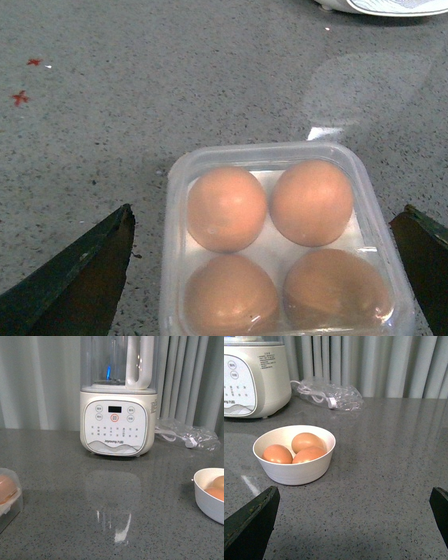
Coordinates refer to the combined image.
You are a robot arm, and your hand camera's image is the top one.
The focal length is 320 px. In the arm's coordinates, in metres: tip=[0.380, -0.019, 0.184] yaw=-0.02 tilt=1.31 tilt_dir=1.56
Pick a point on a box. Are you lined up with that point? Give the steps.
Box: pixel (259, 150)
Going straight down, the gripper lands at: (257, 269)
Error right in the image ≈ 0.002 m
Error up in the image ≈ 0.052 m
Image right, in the arm's axes = (cos(yaw), sin(yaw)) = (cos(-0.02), sin(-0.02)) = (1.000, -0.020)
Image up, in the arm's axes = (-sin(yaw), cos(yaw)) = (0.020, 1.000)
Move = error right × image right + error up × image up = 0.002 × (1.000, -0.020) + 0.052 × (0.020, 1.000) = (0.003, 0.052) m
Target = tip + move = (0.380, -0.019) + (0.003, 0.052) = (0.383, 0.033) m
Length of the move = √(0.003² + 0.052²) = 0.052 m
Lined up (within 0.02 m)? 0.052 ≥ 0.02, so no
